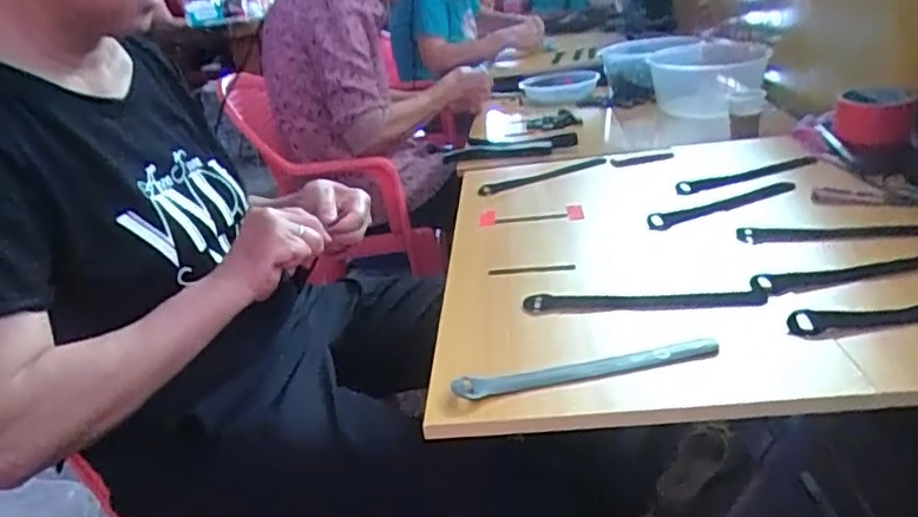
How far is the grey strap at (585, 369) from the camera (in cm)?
49.3
